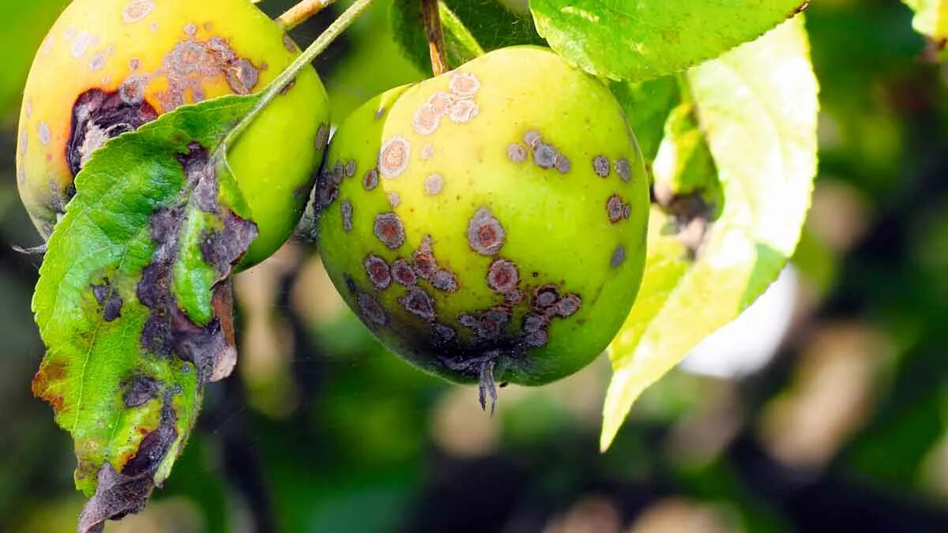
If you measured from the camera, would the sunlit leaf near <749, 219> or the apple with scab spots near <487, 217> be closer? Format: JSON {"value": "apple with scab spots"}
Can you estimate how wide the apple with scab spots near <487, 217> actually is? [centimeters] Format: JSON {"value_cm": 5.4}
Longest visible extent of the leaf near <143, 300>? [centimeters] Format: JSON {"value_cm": 6.9}
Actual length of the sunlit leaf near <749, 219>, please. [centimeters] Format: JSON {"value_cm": 9.1}
